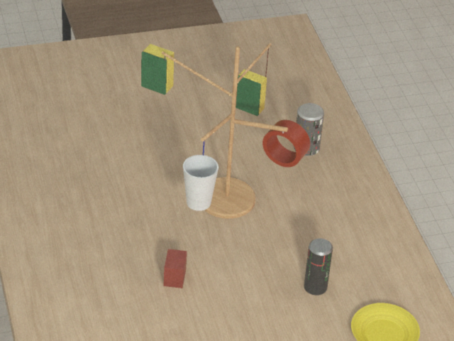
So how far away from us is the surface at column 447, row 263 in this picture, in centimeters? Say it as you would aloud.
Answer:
four hundred twenty-eight centimetres
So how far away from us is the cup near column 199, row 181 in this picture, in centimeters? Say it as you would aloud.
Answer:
three hundred nineteen centimetres
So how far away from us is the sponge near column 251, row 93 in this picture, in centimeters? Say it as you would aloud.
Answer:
three hundred forty-four centimetres
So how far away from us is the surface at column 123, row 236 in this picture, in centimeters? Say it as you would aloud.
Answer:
three hundred thirty-eight centimetres
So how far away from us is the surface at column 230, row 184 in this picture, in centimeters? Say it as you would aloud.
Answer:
three hundred fifty-two centimetres
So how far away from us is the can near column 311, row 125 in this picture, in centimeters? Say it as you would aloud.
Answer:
three hundred fifty-six centimetres
